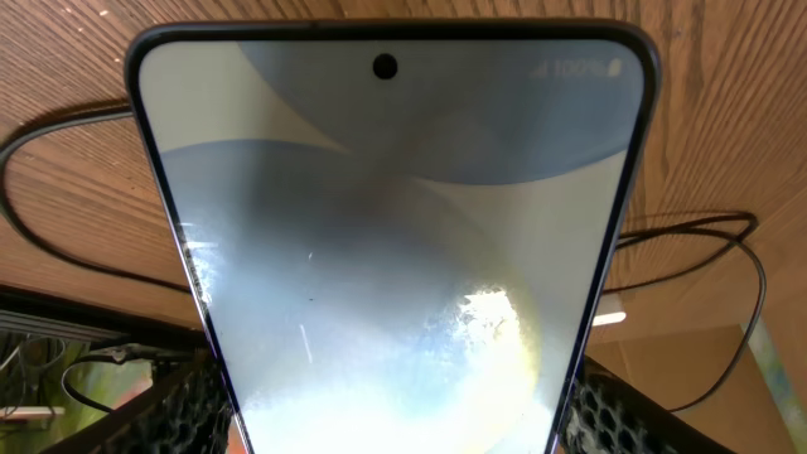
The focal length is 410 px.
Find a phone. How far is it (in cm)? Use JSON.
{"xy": [396, 159], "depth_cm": 6.3}
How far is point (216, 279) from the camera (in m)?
0.074
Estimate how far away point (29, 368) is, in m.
1.245
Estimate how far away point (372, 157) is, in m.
0.063
